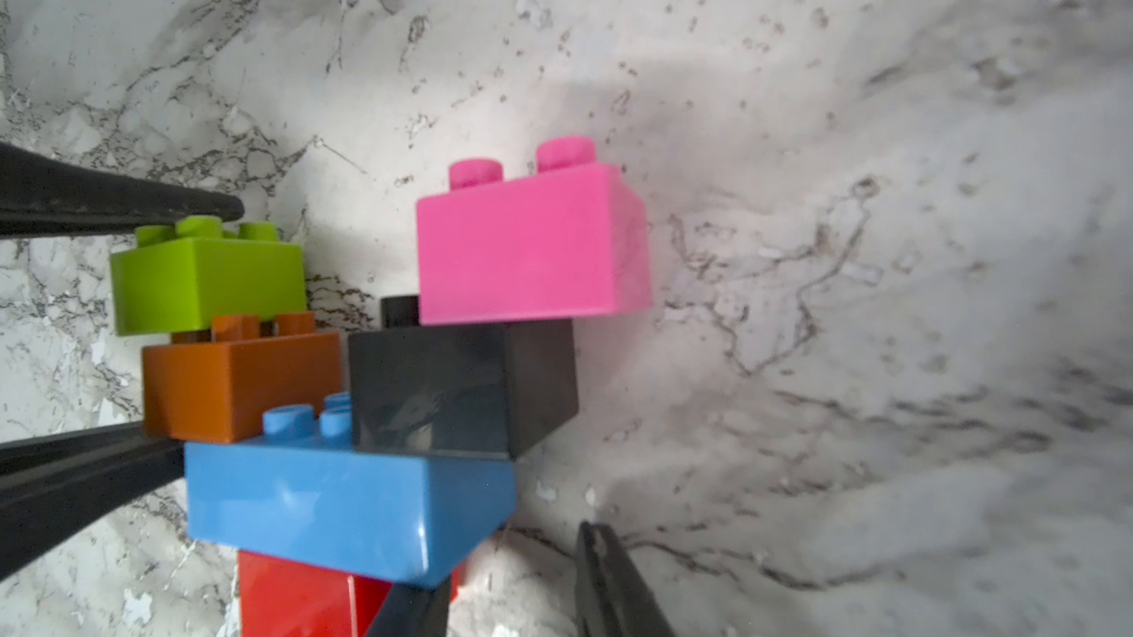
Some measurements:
Would taping a card over the left half of the image leave the blue bar at 332,498 mostly uncovered? Answer: no
If y increases upward from the bottom of the image, is the y of the red brick at 289,609 minus the y of the blue bar at 332,498 positive or negative? Answer: negative
When adding a border on one side to centre the orange brick at 228,380, which side gets the border, left or right? Answer: left
